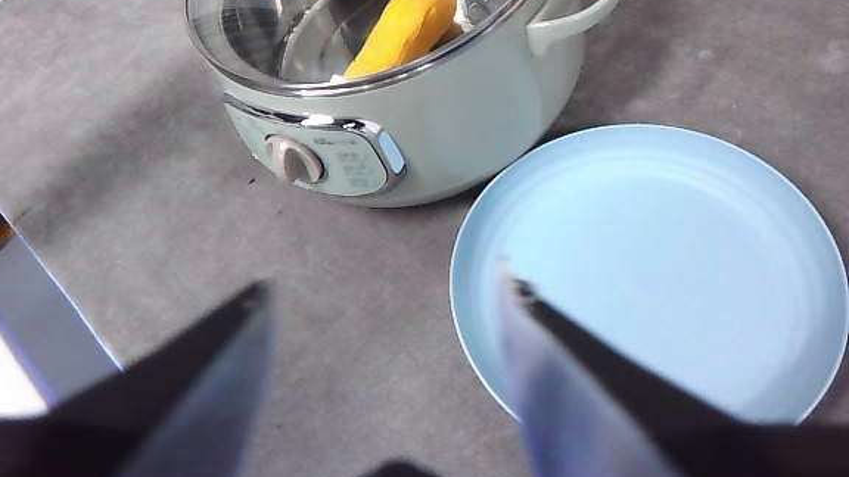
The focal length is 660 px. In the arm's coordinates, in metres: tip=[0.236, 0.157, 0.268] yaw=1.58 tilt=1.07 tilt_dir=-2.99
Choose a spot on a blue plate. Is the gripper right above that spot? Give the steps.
Blue plate: at (658, 233)
Where the gripper would land: below the picture
Gap right in the picture ≈ 0.104 m
Gap up in the picture ≈ 0.149 m
Picture right, in the arm's axes = (cos(yaw), sin(yaw)) = (cos(1.58), sin(1.58)) = (-0.009, 1.000)
Picture up, in the arm's axes = (-sin(yaw), cos(yaw)) = (-1.000, -0.009)
Move = gap right × picture right + gap up × picture up = 0.104 × (-0.009, 1.000) + 0.149 × (-1.000, -0.009) = (-0.150, 0.103) m
Goal = tip + move = (0.236, 0.157) + (-0.150, 0.103) = (0.086, 0.260) m
Distance to move = √((-0.150)² + 0.103²) = 0.182 m
Lined up (within 0.02 m)? 0.182 ≥ 0.02, so no
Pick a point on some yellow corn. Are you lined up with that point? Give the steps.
Yellow corn: at (414, 19)
Where the gripper would land: below the picture
Gap right in the picture ≈ -0.021 m
Gap up in the picture ≈ 0.281 m
Picture right, in the arm's axes = (cos(yaw), sin(yaw)) = (cos(1.58), sin(1.58)) = (-0.009, 1.000)
Picture up, in the arm's axes = (-sin(yaw), cos(yaw)) = (-1.000, -0.009)
Move = gap right × picture right + gap up × picture up = -0.021 × (-0.009, 1.000) + 0.281 × (-1.000, -0.009) = (-0.281, -0.024) m
Goal = tip + move = (0.236, 0.157) + (-0.281, -0.024) = (-0.045, 0.133) m
Distance to move = √((-0.281)² + (-0.024)²) = 0.282 m
Lined up (within 0.02 m)? 0.282 ≥ 0.02, so no
